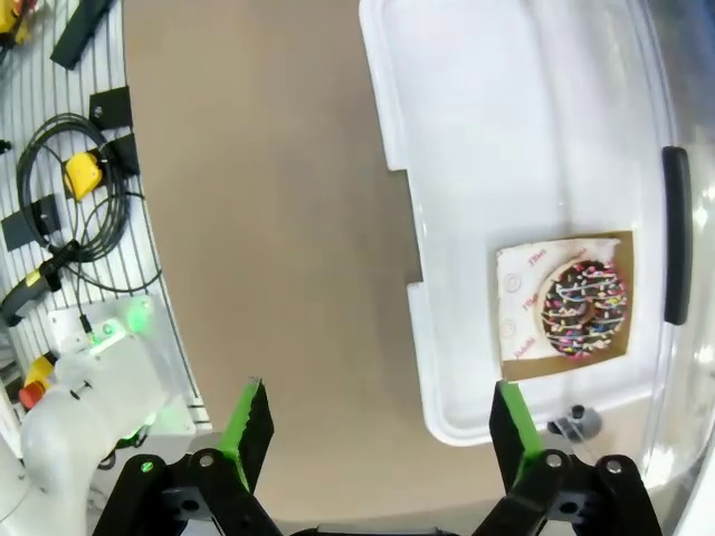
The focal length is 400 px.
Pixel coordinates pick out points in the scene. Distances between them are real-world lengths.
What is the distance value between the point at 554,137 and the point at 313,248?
0.807ft

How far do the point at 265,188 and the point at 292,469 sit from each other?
1.039ft

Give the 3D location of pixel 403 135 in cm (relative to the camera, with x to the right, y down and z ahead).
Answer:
(3.7, -11.7, 31.9)

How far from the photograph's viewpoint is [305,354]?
39.6 cm

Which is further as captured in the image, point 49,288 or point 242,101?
point 49,288

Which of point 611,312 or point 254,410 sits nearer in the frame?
point 254,410

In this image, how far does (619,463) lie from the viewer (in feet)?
0.262

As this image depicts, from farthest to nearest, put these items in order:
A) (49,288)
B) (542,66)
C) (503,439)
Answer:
(49,288)
(542,66)
(503,439)

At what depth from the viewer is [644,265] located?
347 millimetres

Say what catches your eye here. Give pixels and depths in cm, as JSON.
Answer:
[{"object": "sprinkled donut", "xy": [583, 299], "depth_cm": 32.5}]

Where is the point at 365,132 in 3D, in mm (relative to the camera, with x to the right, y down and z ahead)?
(7, -128, 341)

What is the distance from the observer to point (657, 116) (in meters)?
0.309

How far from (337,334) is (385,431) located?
0.124 m

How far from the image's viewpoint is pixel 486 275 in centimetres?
36.1

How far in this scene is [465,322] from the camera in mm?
373

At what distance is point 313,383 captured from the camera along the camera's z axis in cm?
40.4

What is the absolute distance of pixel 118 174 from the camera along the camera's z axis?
0.481 meters

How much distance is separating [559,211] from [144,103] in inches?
16.34
